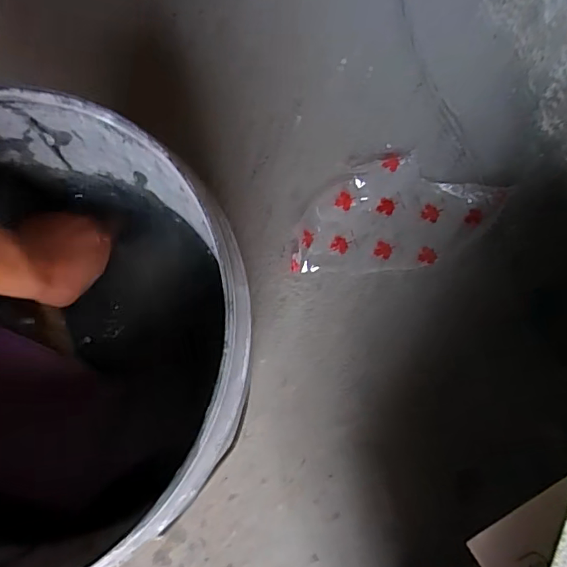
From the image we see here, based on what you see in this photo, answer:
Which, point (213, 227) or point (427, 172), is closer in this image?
point (213, 227)

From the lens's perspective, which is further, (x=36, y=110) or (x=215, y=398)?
(x=36, y=110)

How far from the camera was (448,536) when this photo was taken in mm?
564

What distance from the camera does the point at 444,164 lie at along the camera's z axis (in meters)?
0.68

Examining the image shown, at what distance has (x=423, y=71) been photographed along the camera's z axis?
713mm

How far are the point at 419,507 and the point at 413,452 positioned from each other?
0.06 meters

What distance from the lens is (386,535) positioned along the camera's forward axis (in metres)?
0.58

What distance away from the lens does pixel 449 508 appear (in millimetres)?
570

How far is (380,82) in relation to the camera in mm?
726

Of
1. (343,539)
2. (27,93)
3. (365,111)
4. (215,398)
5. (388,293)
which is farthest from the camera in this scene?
(365,111)

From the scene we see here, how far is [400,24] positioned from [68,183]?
0.56 meters

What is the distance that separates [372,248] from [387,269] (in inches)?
1.37

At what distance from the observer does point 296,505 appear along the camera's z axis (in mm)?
598

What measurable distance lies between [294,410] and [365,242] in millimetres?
241

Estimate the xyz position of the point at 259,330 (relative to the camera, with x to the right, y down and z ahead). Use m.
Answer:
(-0.031, 0.062, 0.646)

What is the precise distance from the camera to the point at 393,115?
708 millimetres

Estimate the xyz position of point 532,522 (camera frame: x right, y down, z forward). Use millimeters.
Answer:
(165, 158, 326)

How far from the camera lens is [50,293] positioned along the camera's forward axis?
384 millimetres

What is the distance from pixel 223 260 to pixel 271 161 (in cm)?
44.4

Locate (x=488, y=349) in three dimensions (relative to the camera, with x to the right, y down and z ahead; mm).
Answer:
(247, 80, 596)

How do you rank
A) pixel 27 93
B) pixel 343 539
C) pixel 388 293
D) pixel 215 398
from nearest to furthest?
pixel 215 398 → pixel 27 93 → pixel 343 539 → pixel 388 293

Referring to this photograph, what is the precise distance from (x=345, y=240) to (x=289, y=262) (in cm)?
8.3

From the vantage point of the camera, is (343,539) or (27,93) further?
(343,539)
